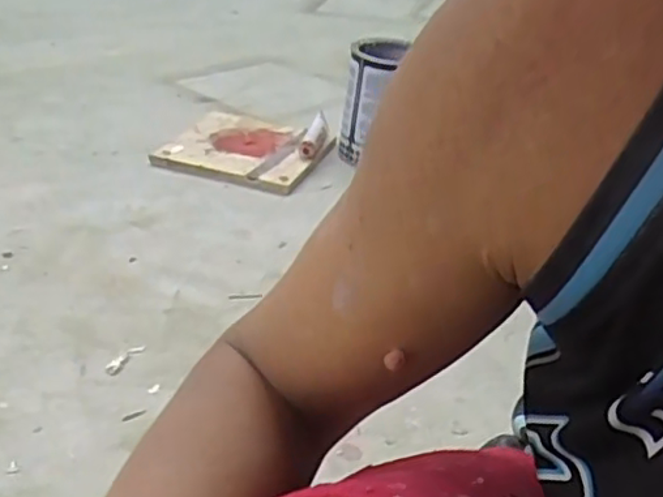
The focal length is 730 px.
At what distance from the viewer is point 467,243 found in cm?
25.8

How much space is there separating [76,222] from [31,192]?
0.488 ft

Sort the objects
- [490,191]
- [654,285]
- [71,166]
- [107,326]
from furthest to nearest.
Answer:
[71,166] → [107,326] → [490,191] → [654,285]

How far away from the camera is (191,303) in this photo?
104.2 cm

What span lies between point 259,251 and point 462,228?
943 millimetres

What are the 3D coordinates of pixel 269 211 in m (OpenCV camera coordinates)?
(-0.114, -0.064, 1.321)

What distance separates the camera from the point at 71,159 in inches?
55.25

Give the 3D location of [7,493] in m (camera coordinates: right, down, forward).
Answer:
(-0.332, 0.248, 0.689)

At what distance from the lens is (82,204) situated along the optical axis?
124.3 centimetres

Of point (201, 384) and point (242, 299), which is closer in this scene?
point (201, 384)

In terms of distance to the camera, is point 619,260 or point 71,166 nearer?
point 619,260

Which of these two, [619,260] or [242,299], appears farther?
[242,299]

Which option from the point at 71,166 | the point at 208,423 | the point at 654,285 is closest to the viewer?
the point at 654,285

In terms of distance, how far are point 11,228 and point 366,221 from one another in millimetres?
1022

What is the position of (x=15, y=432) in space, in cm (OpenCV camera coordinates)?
(-35.4, 20.3, 76.3)

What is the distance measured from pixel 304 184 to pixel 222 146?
0.214 m

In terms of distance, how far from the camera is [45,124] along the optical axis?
154.2cm

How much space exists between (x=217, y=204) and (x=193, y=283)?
26.3cm

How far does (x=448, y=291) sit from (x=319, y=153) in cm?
133.5

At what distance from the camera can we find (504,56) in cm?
23.3

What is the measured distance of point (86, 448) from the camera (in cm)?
76.7

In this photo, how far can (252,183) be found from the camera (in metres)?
1.423

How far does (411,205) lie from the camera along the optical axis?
0.268 m
